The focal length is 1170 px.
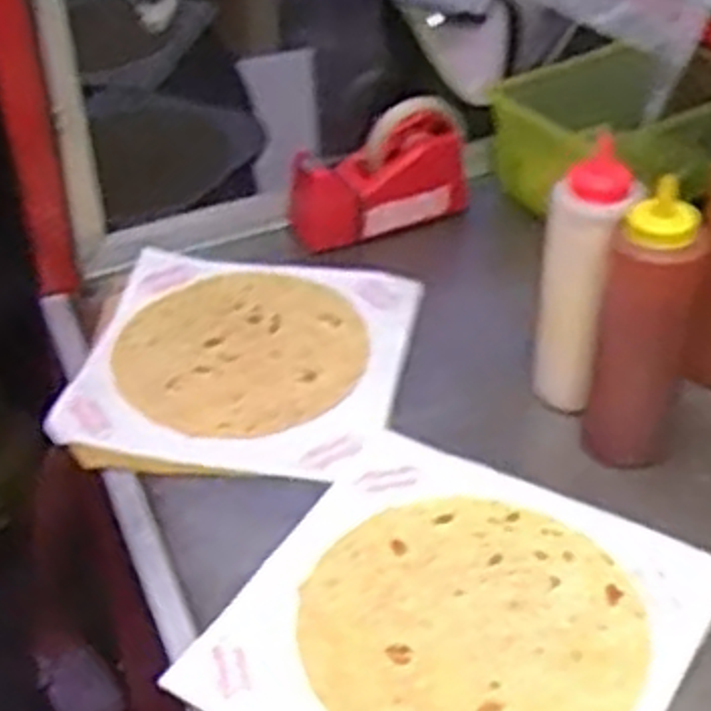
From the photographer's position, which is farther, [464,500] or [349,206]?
[349,206]

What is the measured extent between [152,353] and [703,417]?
1.401 ft

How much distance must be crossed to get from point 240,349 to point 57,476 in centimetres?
109.0

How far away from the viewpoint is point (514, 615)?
73.7cm

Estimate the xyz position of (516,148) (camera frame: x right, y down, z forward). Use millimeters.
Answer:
(159, -206, 1188)

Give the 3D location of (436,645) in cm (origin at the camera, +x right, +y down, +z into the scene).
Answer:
(4.8, 17.5, 71.9)

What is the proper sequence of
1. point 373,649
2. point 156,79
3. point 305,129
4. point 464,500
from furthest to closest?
point 305,129, point 156,79, point 464,500, point 373,649

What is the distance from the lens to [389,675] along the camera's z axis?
2.294 ft

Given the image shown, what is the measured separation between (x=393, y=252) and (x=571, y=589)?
445 millimetres

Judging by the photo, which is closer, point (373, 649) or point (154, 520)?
point (373, 649)

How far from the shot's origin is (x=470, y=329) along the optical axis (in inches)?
39.08

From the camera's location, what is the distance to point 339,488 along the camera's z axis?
836 millimetres

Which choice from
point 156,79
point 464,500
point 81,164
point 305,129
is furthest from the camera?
point 305,129

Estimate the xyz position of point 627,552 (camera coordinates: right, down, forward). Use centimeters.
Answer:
(17.2, 12.6, 76.9)

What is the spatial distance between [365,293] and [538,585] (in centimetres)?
33.8

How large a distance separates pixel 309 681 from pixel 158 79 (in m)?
1.06

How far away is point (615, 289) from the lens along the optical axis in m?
0.77

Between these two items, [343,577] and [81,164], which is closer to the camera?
[343,577]

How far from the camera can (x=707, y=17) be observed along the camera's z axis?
29.78 inches

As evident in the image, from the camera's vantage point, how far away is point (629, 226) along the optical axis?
754 mm

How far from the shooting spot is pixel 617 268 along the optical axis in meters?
0.76

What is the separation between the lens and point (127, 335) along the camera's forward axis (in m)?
0.97

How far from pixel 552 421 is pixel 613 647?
0.23m
